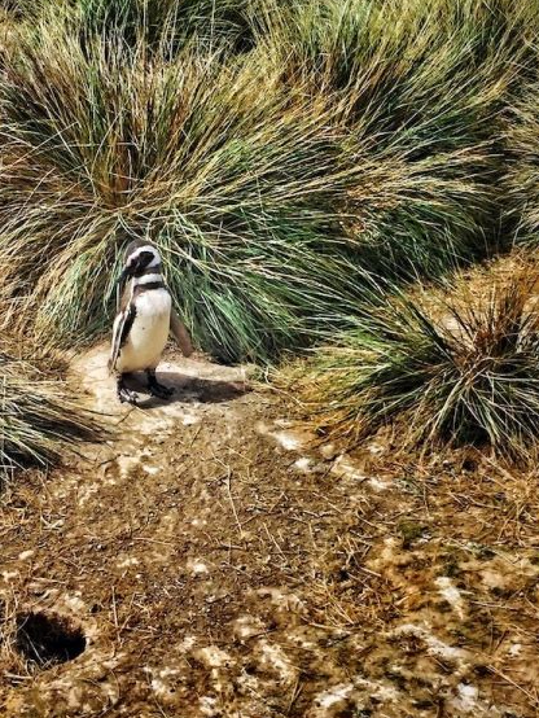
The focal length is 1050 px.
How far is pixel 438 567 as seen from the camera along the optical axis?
3.16 meters

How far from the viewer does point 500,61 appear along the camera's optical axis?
6030 millimetres

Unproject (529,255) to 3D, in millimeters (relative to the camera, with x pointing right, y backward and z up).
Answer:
(1332, -5393, 528)

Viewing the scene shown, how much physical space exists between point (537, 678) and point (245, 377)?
2.07m

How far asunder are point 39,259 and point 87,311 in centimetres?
41

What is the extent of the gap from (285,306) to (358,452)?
1009 mm

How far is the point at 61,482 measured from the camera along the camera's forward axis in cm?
375

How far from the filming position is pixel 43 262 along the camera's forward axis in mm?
4883

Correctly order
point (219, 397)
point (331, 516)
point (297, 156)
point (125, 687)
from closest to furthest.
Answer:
point (125, 687), point (331, 516), point (219, 397), point (297, 156)

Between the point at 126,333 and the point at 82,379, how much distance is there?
43 cm

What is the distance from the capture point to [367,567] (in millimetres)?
3241

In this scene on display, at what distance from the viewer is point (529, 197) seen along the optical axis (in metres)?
5.59

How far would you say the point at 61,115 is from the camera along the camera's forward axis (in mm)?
5066

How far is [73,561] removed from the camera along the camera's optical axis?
3.35 meters

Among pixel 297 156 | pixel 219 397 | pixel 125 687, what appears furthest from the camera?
pixel 297 156

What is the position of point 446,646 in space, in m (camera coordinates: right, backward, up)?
(0.47, -2.82, -0.77)

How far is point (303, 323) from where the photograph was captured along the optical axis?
4.67m

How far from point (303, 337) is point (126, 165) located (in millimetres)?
1188

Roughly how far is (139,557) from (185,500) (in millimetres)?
355

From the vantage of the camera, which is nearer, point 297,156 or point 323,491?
point 323,491

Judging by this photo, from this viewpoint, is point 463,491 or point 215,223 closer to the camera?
point 463,491

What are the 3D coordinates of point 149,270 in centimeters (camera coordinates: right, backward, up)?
(-47, -411, 35)

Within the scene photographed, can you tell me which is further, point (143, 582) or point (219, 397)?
point (219, 397)
